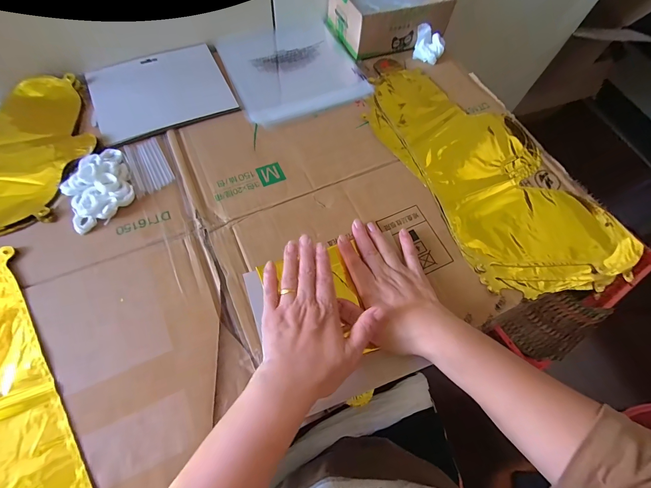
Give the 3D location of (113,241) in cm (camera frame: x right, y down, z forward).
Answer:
(-25.9, -0.3, 36.7)

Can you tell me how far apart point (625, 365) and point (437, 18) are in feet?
5.001

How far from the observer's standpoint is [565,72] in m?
1.530

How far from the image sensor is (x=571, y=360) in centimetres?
116.3

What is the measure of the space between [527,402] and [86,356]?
42.4 centimetres

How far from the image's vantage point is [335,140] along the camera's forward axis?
0.449 metres

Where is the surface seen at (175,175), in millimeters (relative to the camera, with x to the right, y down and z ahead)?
(-206, -93, 412)

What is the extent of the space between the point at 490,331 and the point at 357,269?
0.418 m

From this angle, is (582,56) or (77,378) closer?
(77,378)

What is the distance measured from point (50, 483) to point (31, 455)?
1.24 inches

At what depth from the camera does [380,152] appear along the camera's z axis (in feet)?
1.465

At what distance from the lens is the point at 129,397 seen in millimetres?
302

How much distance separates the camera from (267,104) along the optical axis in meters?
0.475

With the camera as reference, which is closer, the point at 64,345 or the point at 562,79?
the point at 64,345

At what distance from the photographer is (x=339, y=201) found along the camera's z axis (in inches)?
16.13

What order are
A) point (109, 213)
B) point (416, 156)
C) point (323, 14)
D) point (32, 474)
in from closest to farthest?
point (32, 474) < point (109, 213) < point (416, 156) < point (323, 14)

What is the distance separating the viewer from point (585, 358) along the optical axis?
45.79 inches

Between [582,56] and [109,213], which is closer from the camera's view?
[109,213]

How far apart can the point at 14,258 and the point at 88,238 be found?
0.260ft

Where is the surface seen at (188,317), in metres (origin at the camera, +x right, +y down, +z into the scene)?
(-0.152, 0.081, 0.333)

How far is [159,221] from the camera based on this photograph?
382 mm

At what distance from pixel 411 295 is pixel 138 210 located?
35.3cm

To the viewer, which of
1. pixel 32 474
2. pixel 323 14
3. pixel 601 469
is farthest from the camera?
pixel 323 14
